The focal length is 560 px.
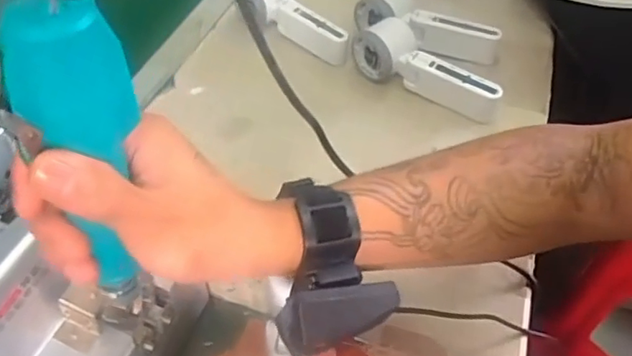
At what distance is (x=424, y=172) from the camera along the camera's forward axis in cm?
35.2

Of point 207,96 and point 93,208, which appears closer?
point 93,208

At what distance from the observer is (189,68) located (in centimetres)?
62.1

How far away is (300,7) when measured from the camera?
0.640 m

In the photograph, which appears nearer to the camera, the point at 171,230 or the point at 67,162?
the point at 67,162

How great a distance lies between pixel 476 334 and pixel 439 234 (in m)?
0.129

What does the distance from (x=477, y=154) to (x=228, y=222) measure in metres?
0.170

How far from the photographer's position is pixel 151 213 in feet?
0.817

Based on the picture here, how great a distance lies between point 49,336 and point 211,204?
0.154 meters

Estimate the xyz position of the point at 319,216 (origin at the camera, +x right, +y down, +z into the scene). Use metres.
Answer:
(0.002, 0.021, 0.315)

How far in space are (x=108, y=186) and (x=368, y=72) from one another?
43.0 centimetres

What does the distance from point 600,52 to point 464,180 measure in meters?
0.397

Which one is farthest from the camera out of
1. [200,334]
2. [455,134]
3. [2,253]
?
[455,134]

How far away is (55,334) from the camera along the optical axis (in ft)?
1.130

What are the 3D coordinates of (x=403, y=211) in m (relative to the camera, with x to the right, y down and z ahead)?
(0.052, 0.019, 0.337)

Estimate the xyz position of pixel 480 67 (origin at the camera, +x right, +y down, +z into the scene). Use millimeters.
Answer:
(187, -126, 634)

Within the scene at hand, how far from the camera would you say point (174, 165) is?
0.267m

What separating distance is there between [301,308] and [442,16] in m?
0.429

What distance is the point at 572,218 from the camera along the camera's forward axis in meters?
0.365

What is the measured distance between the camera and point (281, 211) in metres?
0.311

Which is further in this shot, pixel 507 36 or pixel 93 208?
pixel 507 36

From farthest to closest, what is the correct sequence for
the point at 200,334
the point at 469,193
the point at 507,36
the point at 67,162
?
1. the point at 507,36
2. the point at 200,334
3. the point at 469,193
4. the point at 67,162

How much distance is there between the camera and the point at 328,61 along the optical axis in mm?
636
